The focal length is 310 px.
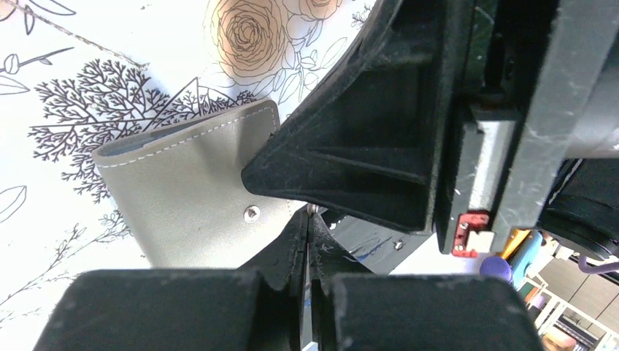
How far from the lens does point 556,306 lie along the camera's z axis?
3.622m

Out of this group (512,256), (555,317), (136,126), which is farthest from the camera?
(555,317)

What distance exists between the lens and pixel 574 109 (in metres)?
0.065

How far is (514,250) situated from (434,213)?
1.937ft

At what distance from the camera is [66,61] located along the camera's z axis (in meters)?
0.100

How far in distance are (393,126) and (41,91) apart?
115 millimetres

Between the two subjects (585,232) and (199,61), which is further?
(585,232)

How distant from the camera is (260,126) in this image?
0.142 meters

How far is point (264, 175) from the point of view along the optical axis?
13.1 cm

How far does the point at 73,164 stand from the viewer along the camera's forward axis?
0.114 metres

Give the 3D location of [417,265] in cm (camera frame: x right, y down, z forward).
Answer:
(12.5, 10.0, 36.5)

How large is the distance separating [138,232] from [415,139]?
0.113 metres

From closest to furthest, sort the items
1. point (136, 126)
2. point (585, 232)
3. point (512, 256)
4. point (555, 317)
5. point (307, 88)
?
point (136, 126) < point (307, 88) < point (585, 232) < point (512, 256) < point (555, 317)

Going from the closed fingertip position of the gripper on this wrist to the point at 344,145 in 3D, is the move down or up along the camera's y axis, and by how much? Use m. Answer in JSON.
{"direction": "up", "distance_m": 0.031}

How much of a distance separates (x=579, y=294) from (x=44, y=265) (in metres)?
5.024

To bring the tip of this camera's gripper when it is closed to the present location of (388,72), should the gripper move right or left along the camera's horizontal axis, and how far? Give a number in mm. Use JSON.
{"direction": "right", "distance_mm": 25}

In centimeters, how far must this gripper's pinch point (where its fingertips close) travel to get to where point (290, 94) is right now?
6.2

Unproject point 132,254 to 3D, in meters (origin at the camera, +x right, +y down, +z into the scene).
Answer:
(-0.083, 0.035, 0.144)

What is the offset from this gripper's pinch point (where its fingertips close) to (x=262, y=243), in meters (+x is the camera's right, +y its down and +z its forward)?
(-0.024, 0.016, 0.020)

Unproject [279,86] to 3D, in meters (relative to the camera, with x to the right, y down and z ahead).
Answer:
(-0.015, -0.045, 0.152)

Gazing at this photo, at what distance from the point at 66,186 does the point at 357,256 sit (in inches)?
8.35

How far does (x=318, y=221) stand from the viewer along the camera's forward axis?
0.126 metres

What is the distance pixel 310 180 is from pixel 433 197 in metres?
0.048

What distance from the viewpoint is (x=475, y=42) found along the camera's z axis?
0.071 meters

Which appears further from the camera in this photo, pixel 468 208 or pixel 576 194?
pixel 576 194

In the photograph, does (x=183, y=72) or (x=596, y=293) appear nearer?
(x=183, y=72)

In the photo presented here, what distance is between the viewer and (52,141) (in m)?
0.107
